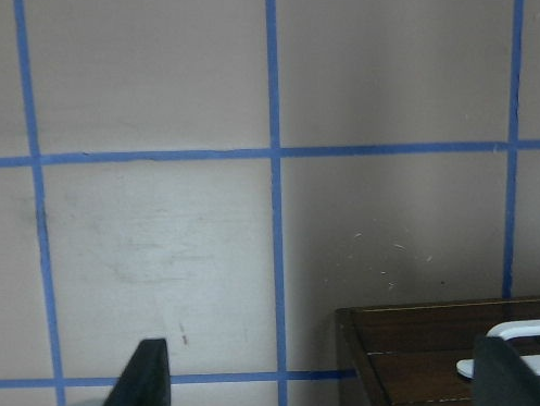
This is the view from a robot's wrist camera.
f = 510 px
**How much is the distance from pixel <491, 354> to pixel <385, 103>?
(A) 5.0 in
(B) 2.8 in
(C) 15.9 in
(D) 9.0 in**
C

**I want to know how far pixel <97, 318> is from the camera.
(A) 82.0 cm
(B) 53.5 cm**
B

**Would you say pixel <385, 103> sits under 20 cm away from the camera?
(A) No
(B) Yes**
A

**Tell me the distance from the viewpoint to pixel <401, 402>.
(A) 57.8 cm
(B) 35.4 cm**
B

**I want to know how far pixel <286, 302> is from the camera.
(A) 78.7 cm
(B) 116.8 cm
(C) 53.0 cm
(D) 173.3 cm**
C

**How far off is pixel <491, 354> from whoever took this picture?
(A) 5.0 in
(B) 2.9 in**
A

